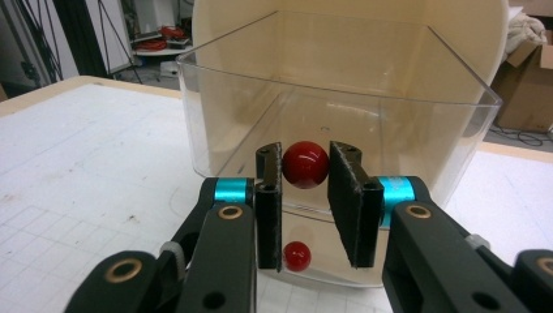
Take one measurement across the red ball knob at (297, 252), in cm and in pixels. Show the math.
Actual span: about 1.6 cm
Edges: (297, 241), (297, 270)
Span in pixels = 270 - 241 = 29 px
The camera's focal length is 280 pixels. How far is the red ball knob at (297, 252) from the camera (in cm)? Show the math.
Depth = focal length * actual span / span in pixels = 280 * 1.6 / 29 = 15.4 cm
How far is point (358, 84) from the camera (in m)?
0.281
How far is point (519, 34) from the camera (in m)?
1.454
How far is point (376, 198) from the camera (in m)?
0.075
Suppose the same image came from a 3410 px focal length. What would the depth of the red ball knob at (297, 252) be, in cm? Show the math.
Depth = focal length * actual span / span in pixels = 3410 * 1.6 / 29 = 188.1 cm
